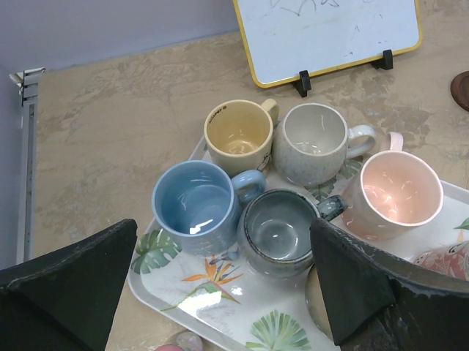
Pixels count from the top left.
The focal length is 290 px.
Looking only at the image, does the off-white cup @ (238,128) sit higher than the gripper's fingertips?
Yep
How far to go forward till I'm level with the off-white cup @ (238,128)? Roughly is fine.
22 cm
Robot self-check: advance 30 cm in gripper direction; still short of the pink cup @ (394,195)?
Nope
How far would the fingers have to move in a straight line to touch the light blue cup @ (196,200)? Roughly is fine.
24 cm
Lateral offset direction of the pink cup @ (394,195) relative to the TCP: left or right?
Right
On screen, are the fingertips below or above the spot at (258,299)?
Above
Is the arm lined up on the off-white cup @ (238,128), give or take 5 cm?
Nope
